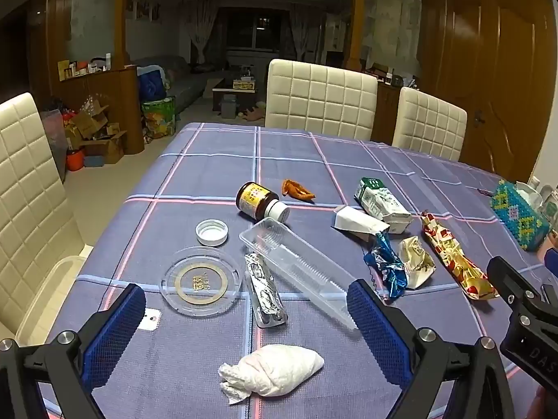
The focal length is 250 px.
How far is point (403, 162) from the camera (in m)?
0.584
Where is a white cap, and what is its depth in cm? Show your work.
Pixel: (211, 232)
Opposite edges: (195, 232), (228, 232)
Size in pixels = 228 - 195 = 33 px
Real size: about 4.3 cm
Distance from the camera = focal length * real size / size in pixels = 250 * 4.3 / 33 = 32.6 cm
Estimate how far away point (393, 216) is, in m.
0.320
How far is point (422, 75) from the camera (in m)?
1.676
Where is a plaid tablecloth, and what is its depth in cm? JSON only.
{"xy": [205, 163], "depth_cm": 49.1}
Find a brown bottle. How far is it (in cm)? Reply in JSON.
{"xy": [260, 202], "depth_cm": 32.9}
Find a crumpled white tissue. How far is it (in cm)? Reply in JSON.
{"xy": [272, 370], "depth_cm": 16.5}
